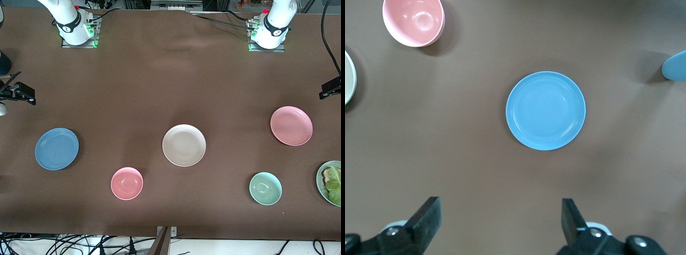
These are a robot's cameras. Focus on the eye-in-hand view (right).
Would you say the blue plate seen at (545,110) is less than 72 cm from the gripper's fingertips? yes
